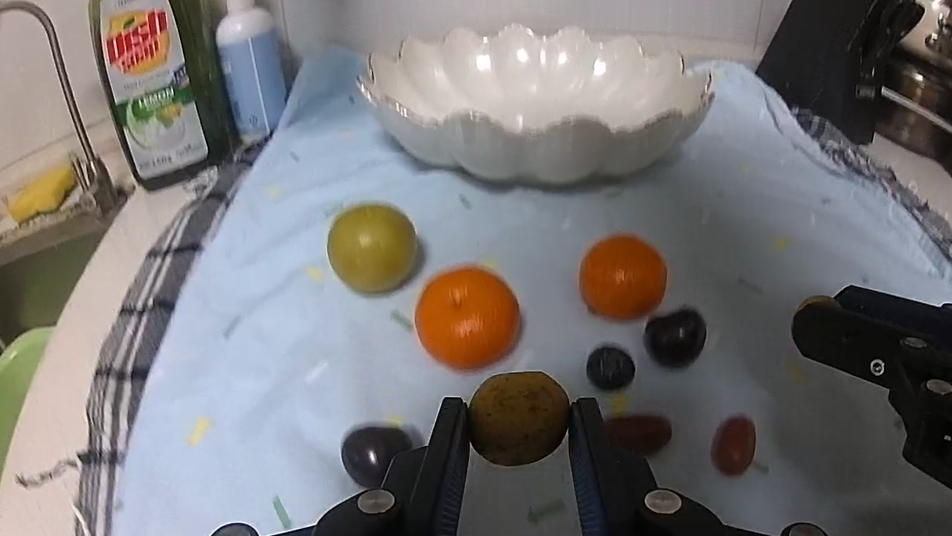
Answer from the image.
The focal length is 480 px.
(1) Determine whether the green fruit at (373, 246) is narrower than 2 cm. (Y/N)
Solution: N.
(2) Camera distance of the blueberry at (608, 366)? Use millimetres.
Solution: In this image, the depth of the blueberry at (608, 366) is roughly 204 mm.
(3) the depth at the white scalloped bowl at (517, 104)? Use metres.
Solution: From where the picture was taken, the white scalloped bowl at (517, 104) is about 0.437 m away.
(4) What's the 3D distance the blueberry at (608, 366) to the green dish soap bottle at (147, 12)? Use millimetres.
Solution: In the real scene, the blueberry at (608, 366) and the green dish soap bottle at (147, 12) are separated by 429 mm, point to point.
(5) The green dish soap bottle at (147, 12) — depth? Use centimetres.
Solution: The distance from the camera to the green dish soap bottle at (147, 12) is 25.4 cm.
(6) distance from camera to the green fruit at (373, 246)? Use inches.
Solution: In this image, the depth of the green fruit at (373, 246) is roughly 9.0 in.
